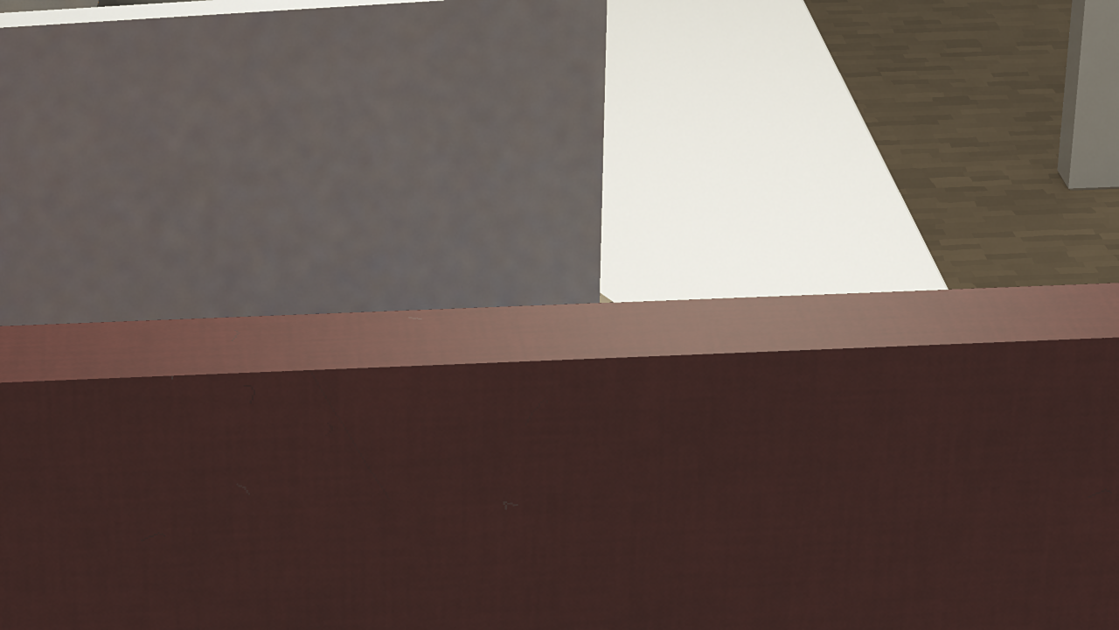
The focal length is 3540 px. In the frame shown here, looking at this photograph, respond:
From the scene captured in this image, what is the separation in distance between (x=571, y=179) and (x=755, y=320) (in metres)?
0.555

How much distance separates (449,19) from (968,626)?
0.531 m

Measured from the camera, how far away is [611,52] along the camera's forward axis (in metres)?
1.645

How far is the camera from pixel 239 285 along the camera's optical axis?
1.126 m

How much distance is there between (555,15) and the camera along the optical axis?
1.108 metres

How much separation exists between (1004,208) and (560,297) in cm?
213.0

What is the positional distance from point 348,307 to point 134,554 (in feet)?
1.853

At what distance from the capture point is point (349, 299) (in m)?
1.137

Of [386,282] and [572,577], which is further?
[386,282]

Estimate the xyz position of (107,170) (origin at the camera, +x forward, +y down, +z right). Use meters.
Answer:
(1.099, -0.045, -0.141)

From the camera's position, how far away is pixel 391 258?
1133 millimetres

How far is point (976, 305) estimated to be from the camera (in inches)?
23.17

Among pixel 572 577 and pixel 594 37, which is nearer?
pixel 572 577

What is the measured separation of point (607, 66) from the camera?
64.17 inches

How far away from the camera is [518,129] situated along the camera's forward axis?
3.683 ft

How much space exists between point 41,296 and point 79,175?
0.043 metres

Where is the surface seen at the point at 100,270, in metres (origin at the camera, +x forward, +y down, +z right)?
(1.114, -0.014, -0.144)

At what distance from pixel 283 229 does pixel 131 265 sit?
4.9 cm

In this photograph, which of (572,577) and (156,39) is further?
(156,39)

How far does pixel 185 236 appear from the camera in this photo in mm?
1115

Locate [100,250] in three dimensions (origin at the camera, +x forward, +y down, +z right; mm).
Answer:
(1111, -20, -144)
